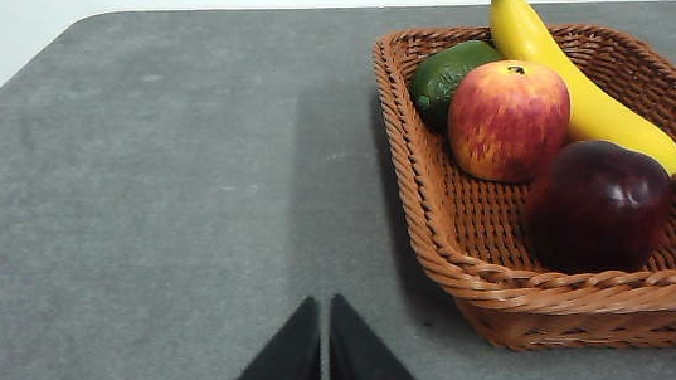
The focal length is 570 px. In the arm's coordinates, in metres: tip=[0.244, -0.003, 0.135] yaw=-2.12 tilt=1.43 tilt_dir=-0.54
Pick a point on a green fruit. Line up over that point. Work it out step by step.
Green fruit: at (448, 73)
Going straight down, the gripper lands: below the picture
Error right in the picture ≈ 0.080 m
Error up in the picture ≈ 0.276 m
Picture right, in the arm's axes = (cos(yaw), sin(yaw)) = (cos(-2.12), sin(-2.12)) = (-0.522, -0.853)
Picture up, in the arm's axes = (-sin(yaw), cos(yaw)) = (0.853, -0.522)
Move = error right * picture right + error up * picture up = 0.080 * (-0.522, -0.853) + 0.276 * (0.853, -0.522) = (0.194, -0.212) m
New position = tip + move = (0.244, -0.003) + (0.194, -0.212) = (0.438, -0.215) m
Distance to move = sqrt(0.194^2 + (-0.212)^2) = 0.287 m
Lined up to begin with (within 0.02 m)? 0.287 >= 0.02, so no
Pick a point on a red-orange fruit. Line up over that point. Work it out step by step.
Red-orange fruit: at (507, 120)
Going straight down, the gripper lands: below the picture
Error right in the picture ≈ 0.098 m
Error up in the picture ≈ 0.202 m
Picture right, in the arm's axes = (cos(yaw), sin(yaw)) = (cos(-2.12), sin(-2.12)) = (-0.522, -0.853)
Picture up, in the arm's axes = (-sin(yaw), cos(yaw)) = (0.853, -0.522)
Move = error right * picture right + error up * picture up = 0.098 * (-0.522, -0.853) + 0.202 * (0.853, -0.522) = (0.121, -0.189) m
New position = tip + move = (0.244, -0.003) + (0.121, -0.189) = (0.365, -0.192) m
Distance to move = sqrt(0.121^2 + (-0.189)^2) = 0.224 m
Lined up to begin with (within 0.02 m)? 0.224 >= 0.02, so no
